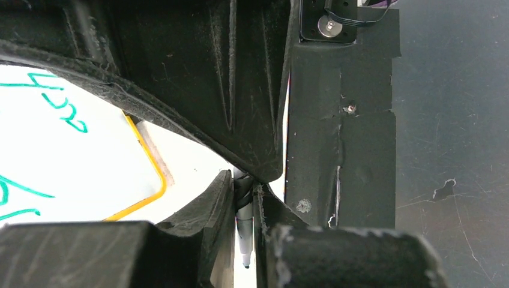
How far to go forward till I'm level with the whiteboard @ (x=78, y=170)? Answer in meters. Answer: approximately 0.040 meters
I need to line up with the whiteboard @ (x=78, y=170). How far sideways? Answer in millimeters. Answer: left 144 millimeters
